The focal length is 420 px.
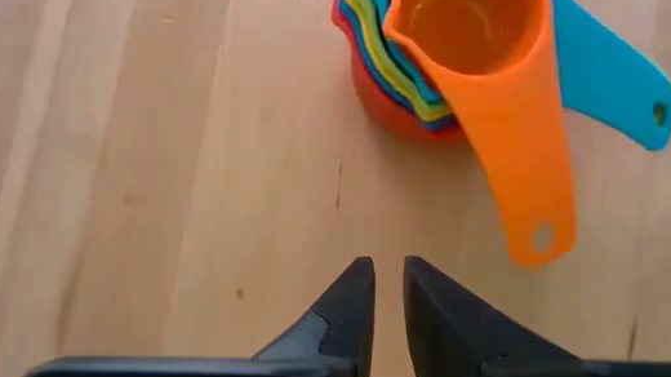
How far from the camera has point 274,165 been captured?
21.5 cm

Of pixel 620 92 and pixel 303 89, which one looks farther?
pixel 303 89

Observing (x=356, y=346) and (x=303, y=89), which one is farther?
(x=303, y=89)

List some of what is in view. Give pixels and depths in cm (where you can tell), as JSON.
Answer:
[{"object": "orange handle", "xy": [527, 156]}, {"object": "teal handle", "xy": [613, 74], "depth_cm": 15.9}]

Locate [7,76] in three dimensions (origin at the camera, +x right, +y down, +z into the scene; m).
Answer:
(-0.167, -0.057, 0.216)

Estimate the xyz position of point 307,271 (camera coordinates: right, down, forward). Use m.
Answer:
(-0.014, 0.042, 0.209)

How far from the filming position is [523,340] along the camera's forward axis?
62 millimetres

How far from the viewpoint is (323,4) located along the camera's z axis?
0.227m

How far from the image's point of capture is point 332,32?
8.85 inches

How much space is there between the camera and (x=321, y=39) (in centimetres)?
22.4

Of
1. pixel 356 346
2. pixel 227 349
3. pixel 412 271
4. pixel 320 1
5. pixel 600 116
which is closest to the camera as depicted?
pixel 356 346

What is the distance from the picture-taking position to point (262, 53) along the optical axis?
22.2 cm

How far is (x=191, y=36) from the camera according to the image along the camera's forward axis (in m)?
0.222

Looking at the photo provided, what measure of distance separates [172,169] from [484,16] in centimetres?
16.0

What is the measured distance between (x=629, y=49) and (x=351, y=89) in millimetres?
123

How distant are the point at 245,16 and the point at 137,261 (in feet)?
0.452

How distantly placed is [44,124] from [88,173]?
34mm

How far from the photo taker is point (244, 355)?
0.665ft
